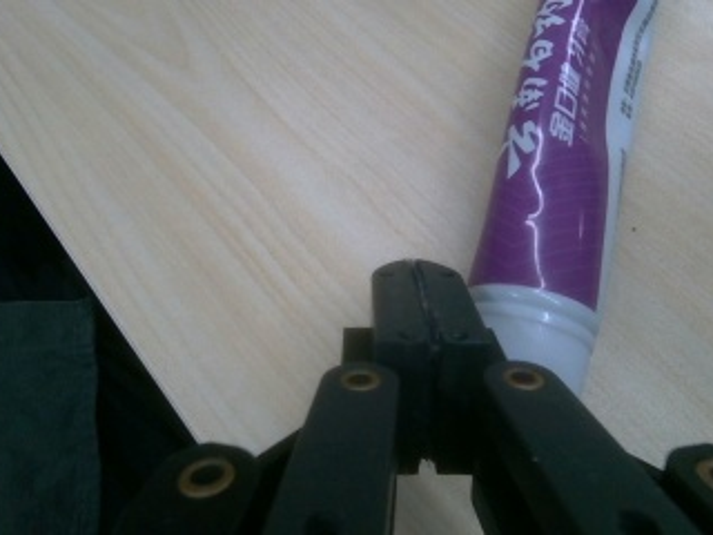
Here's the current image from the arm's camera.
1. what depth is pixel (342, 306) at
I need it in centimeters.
12.9 cm
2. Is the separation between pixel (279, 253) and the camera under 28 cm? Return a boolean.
True
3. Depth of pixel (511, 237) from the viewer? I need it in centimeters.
11.0 cm
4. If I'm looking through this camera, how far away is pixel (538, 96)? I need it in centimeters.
12.3 cm
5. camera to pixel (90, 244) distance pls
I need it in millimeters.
140 mm
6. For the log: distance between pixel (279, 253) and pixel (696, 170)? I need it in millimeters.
121 mm
